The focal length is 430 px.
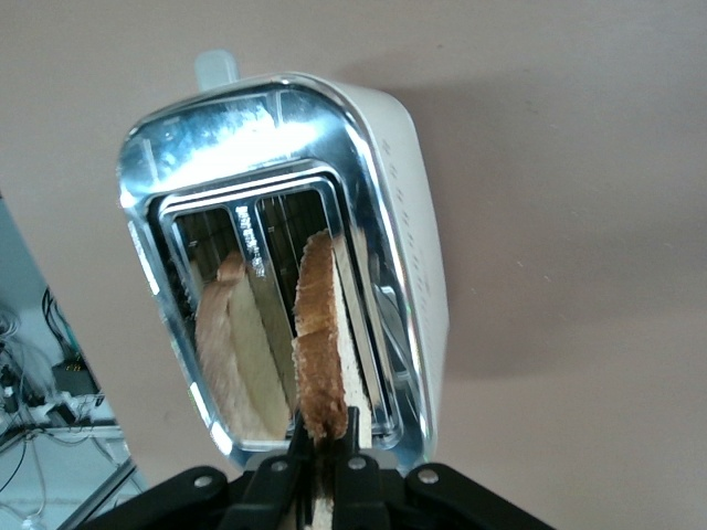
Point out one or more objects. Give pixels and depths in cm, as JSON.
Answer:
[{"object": "toasted bread slice", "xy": [322, 332], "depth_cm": 13.7}]

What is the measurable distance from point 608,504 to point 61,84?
2.296 ft

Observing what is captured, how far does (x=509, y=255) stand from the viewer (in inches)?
14.86

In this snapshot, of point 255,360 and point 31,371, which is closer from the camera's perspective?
point 255,360

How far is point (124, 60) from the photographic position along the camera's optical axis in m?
0.397

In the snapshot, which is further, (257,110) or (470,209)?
(470,209)

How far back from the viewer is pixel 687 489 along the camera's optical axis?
1.363ft

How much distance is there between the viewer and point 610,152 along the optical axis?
1.090 feet

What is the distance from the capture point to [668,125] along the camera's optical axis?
1.040ft

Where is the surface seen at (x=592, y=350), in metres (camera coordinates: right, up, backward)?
(0.216, -0.074, -0.389)

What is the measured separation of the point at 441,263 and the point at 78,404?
5.600 ft

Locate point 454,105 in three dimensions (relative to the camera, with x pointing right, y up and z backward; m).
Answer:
(0.079, 0.133, -0.346)

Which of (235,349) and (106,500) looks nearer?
(235,349)

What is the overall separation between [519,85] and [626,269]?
17.8 cm

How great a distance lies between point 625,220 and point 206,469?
36.1cm

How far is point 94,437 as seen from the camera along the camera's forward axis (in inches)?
66.18

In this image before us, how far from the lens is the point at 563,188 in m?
0.349

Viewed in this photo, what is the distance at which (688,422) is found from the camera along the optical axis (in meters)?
0.392
